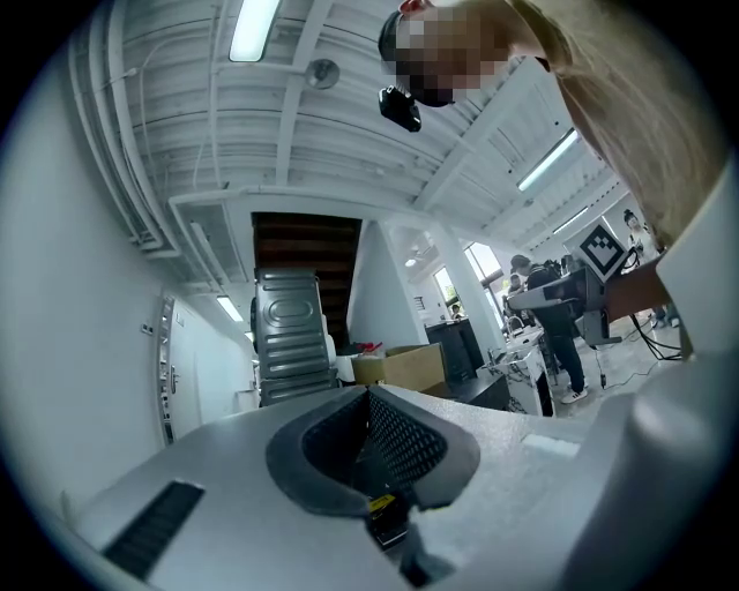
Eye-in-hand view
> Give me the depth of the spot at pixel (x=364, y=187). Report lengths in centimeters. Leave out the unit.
177.4
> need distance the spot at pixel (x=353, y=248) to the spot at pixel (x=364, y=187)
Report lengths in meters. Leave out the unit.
0.769
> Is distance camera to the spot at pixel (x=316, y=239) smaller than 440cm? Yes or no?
Yes.
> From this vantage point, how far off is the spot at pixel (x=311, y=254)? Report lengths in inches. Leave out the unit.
81.0
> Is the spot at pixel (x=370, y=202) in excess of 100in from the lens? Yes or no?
No.
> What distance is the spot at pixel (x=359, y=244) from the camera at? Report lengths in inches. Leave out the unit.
89.2
